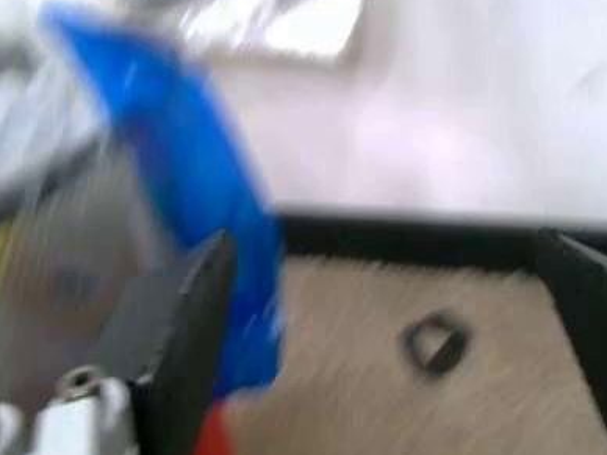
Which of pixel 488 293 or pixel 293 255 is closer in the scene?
pixel 488 293

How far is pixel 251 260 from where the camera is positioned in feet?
0.766

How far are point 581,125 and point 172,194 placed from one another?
1.249ft

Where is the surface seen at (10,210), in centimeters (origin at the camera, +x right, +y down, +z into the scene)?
(-9.4, -0.4, 16.9)

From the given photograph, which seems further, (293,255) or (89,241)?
(293,255)

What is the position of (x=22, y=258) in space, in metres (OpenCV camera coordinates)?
(-0.092, 0.008, 0.172)

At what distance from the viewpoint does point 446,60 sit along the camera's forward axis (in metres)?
0.460

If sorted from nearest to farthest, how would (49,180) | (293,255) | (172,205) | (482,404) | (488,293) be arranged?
(49,180) < (172,205) < (482,404) < (488,293) < (293,255)

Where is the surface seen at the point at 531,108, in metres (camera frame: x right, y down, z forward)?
(0.205, -0.080, 0.448)

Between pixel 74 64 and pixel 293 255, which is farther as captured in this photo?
pixel 293 255

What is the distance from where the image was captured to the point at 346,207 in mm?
561

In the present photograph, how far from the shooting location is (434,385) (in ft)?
1.428

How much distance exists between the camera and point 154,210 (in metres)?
0.202

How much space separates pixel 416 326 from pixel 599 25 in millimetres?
251

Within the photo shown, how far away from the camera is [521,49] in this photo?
432 mm

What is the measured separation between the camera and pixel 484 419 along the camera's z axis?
1.315ft

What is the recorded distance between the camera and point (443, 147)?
0.492m

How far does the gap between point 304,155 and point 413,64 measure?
142mm

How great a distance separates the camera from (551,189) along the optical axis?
0.467 metres

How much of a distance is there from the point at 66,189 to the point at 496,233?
0.425 meters

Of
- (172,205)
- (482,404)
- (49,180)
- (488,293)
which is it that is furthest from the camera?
(488,293)

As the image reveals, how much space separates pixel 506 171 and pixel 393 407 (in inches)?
7.93

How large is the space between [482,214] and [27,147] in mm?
428
